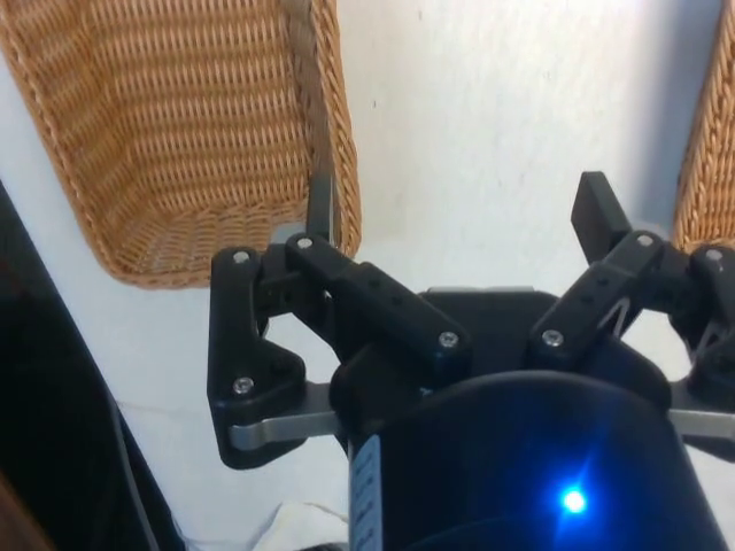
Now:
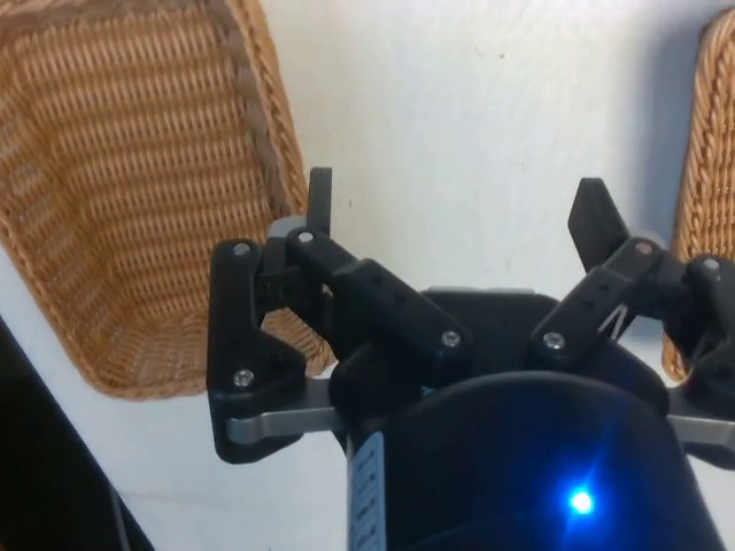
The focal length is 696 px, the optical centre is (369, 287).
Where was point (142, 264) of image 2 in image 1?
[162, 151]
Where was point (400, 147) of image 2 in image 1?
[431, 46]
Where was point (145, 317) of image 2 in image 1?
[160, 208]
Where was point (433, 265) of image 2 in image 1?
[449, 175]
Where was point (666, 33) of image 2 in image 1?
out of view
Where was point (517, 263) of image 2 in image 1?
[531, 179]
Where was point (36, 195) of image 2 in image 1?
[64, 64]
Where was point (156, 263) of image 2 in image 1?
[177, 151]
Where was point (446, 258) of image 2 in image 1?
[463, 169]
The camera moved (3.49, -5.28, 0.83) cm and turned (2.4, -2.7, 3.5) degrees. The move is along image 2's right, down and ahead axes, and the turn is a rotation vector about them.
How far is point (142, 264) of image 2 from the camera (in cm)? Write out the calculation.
Same point in image 1: (162, 151)
Lens distortion: small
With the camera's turn undone = (162, 151) rotated by (-2.4, 2.7, -3.5) degrees = (192, 194)
Shift in y = 194 - 264 = -70 px
Pixels from centre = 194 - 287 = -93 px
Depth = (focal length * move down - pixels from centre * move ahead) / shift = (696 * (-5.28) - (-93) * 0.83) / (-70) = (-3674.88 - (-77.19)) / (-70) = -3597.69 / (-70) = 51.4 cm
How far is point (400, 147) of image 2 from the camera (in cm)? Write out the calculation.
Same point in image 1: (431, 46)
Lens distortion: small
With the camera's turn undone = (431, 46) rotated by (-2.4, 2.7, -3.5) degrees = (449, 73)
Shift in y = 73 - 147 = -74 px
Pixels from centre = 73 - 287 = -214 px
Depth = (focal length * move down - pixels from centre * move ahead) / shift = (696 * (-5.28) - (-214) * 0.83) / (-74) = (-3674.88 - (-177.62)) / (-74) = -3497.26 / (-74) = 47.3 cm
